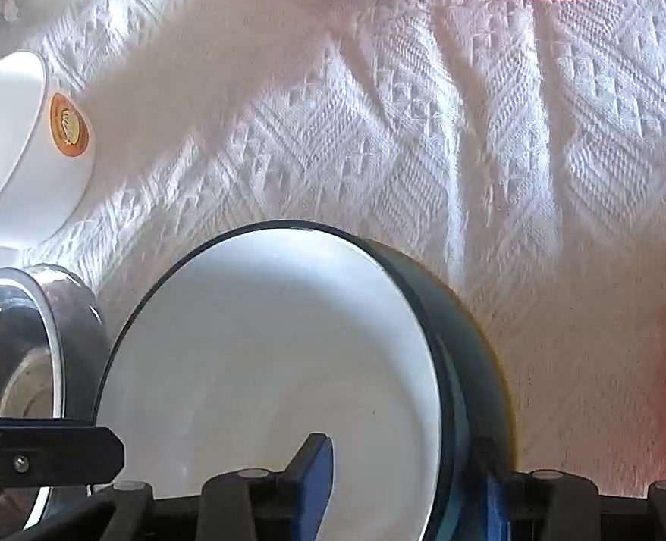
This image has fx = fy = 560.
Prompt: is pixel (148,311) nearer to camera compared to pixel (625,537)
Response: No

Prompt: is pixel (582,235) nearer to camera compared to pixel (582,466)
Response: No

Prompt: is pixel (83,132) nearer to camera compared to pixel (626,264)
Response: No

